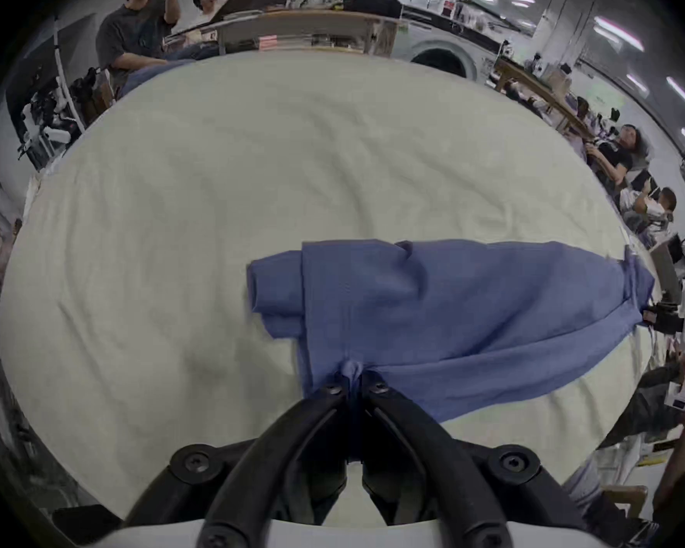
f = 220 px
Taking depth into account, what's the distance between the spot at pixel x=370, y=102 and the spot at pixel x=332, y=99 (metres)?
Straight line: 0.052 m.
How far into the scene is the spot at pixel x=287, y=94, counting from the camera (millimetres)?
Somewhere near 231 mm.
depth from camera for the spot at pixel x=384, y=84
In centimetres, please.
29.7 cm from the camera.
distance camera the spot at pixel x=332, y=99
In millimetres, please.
Roughly 230 mm from the viewpoint.
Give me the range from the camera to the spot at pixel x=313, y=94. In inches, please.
Roughly 9.2 in.
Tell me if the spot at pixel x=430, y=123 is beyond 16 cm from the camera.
Yes
